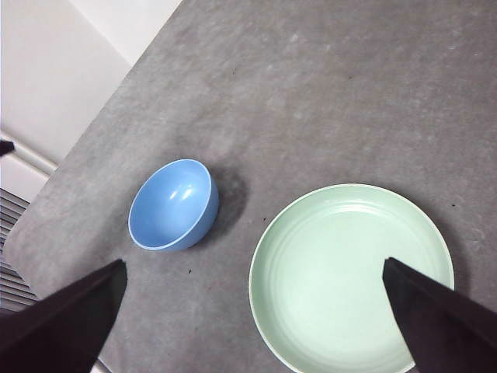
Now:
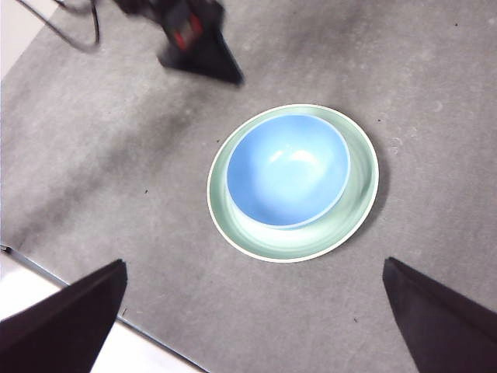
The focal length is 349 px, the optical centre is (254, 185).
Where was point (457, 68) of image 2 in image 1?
out of view
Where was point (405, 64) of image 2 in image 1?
[484, 136]
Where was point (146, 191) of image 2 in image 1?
[189, 271]
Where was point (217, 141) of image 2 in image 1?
[264, 218]
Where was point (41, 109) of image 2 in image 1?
[103, 176]
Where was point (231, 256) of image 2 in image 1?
[274, 362]
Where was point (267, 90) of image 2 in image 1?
[319, 163]
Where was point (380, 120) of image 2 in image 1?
[454, 205]
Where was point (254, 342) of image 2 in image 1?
out of view
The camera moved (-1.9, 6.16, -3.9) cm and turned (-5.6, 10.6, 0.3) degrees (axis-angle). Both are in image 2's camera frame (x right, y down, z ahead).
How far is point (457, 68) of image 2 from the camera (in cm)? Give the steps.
Same point in image 1: out of view, so can't triangulate
Estimated depth ≈ 42.0 cm
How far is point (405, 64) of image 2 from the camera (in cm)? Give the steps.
Same point in image 1: (484, 136)
Lens distortion: small
With the camera's turn undone = (484, 136) rotated by (5.6, -10.6, -0.3) degrees = (403, 106)
Shift in y = 106 - 64 = 42 px
Pixels from centre = 106 - 185 = -79 px
Depth = (focal length * move down - pixels from centre * move ahead) / shift = (349 * 6.16 - (-79) * (-3.9)) / 42 = (2149.84 - 308.1) / 42 = 1841.74 / 42 = 43.9 cm
